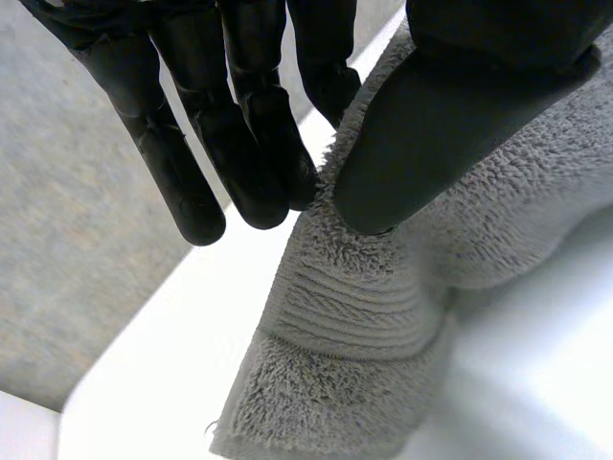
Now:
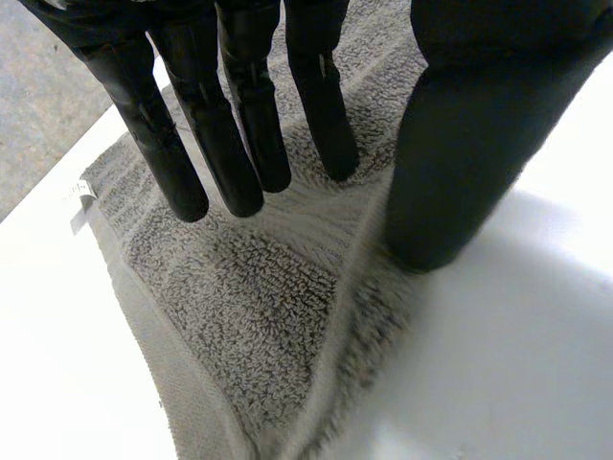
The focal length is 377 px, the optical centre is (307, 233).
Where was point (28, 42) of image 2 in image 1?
[131, 212]
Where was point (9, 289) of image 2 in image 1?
[121, 442]
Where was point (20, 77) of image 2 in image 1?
[123, 238]
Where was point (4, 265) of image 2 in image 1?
[112, 413]
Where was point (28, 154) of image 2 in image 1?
[123, 298]
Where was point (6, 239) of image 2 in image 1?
[108, 381]
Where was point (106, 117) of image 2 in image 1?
[187, 262]
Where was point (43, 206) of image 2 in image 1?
[139, 351]
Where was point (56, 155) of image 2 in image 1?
[145, 296]
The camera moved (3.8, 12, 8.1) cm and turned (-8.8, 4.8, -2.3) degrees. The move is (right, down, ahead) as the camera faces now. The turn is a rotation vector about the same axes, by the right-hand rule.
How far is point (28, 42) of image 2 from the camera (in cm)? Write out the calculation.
Match in image 1: (131, 212)
Lens distortion: small
Corrected for the turn = (131, 212) rotated by (8.8, -4.8, 2.3) degrees = (88, 142)
Parallax in y = 142 - 42 = 100 px
Pixels from centre = 142 - 233 = -91 px
Depth = (focal length * move down - pixels from centre * move ahead) / parallax = (377 * 12 - (-91) * 8.1) / 100 = (4524 - (-737.1)) / 100 = 5261.1 / 100 = 52.6 cm
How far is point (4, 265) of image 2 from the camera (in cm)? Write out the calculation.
Match in image 1: (112, 413)
Lens distortion: small
Corrected for the turn = (112, 413) rotated by (8.8, -4.8, 2.3) degrees = (77, 345)
Parallax in y = 345 - 265 = 80 px
Pixels from centre = 345 - 233 = 112 px
Depth = (focal length * move down - pixels from centre * move ahead) / parallax = (377 * 12 - 112 * 8.1) / 80 = (4524 - 907.2) / 80 = 3616.8 / 80 = 45.2 cm
